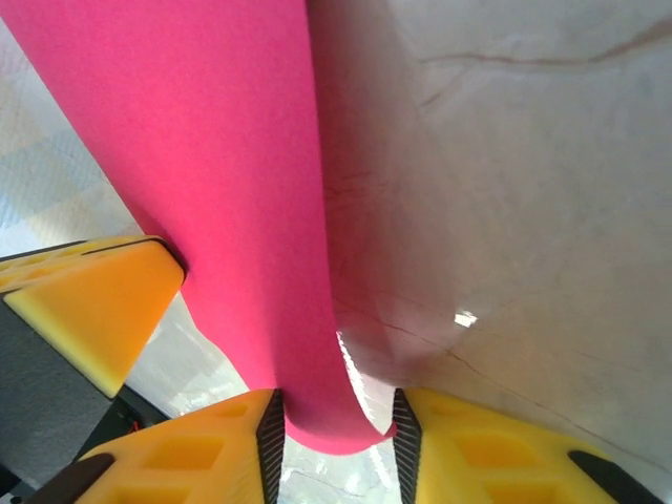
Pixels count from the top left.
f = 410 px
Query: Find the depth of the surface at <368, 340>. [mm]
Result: 90
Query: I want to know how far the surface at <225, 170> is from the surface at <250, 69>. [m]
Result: 0.024
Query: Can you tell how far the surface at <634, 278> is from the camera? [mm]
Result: 48
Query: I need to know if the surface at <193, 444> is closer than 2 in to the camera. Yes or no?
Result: No
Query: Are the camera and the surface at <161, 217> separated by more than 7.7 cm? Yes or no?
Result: Yes
